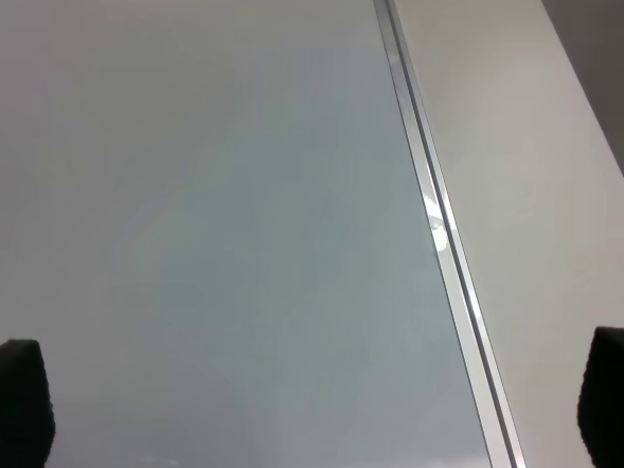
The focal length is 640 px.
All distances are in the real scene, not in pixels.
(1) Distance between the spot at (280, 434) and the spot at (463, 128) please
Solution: 26.5 cm
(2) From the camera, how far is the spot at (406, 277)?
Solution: 40.8 cm
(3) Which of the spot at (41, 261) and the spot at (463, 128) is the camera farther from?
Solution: The spot at (463, 128)
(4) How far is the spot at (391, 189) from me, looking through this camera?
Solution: 45.0 cm
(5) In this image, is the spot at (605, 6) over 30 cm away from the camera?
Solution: Yes
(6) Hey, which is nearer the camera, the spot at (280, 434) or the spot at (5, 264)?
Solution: The spot at (280, 434)
